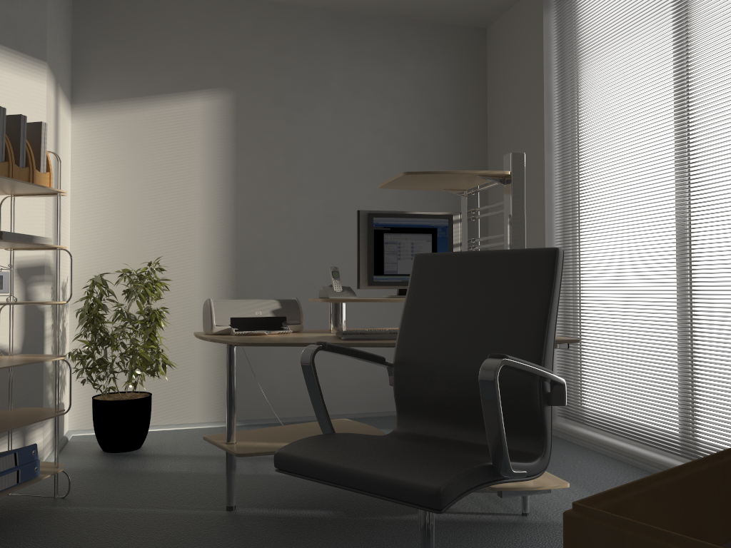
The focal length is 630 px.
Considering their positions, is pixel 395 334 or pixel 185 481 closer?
pixel 395 334

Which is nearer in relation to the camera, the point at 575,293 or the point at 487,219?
the point at 575,293

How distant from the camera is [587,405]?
12.6 ft

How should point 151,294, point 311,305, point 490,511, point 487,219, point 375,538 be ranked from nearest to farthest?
point 375,538 < point 490,511 < point 151,294 < point 311,305 < point 487,219

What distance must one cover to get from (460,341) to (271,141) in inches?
120

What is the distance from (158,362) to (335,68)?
2.43 m

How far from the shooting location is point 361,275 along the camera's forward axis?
2996mm

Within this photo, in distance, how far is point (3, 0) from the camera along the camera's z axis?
3057 mm

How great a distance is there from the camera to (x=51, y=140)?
348 centimetres

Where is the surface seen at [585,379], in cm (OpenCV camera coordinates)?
(134, 64, 387)

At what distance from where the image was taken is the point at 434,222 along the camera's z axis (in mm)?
3064

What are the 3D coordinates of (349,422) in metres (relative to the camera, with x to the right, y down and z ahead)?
(-0.08, 0.73, 3.11)

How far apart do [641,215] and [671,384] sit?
97 cm

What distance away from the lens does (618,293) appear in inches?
141

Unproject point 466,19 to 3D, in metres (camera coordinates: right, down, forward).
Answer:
(0.77, -1.94, 4.83)

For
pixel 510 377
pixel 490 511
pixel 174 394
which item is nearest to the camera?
pixel 510 377

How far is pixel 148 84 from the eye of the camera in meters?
4.26

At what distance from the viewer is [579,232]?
393 cm

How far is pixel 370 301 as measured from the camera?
9.33 feet

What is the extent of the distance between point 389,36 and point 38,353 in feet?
10.7

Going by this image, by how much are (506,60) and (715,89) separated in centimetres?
196

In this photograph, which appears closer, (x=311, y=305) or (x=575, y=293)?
(x=575, y=293)

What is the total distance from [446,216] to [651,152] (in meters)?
1.33
